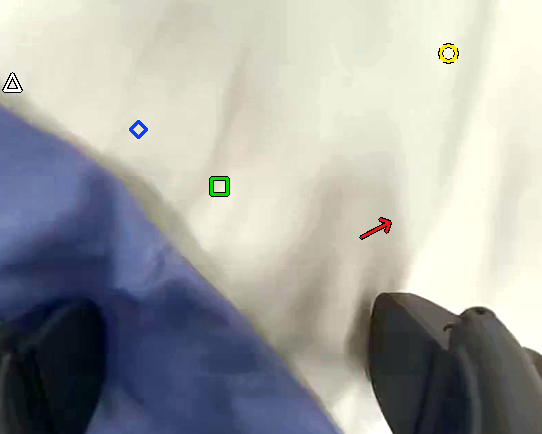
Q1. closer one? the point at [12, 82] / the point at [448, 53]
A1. the point at [12, 82]

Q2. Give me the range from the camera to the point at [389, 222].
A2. 0.107 m

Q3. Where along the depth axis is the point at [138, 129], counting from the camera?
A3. 0.096 m

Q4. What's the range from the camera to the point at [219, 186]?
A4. 0.098 m

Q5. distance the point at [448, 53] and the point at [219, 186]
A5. 0.094 m

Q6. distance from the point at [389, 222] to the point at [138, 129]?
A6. 0.072 m

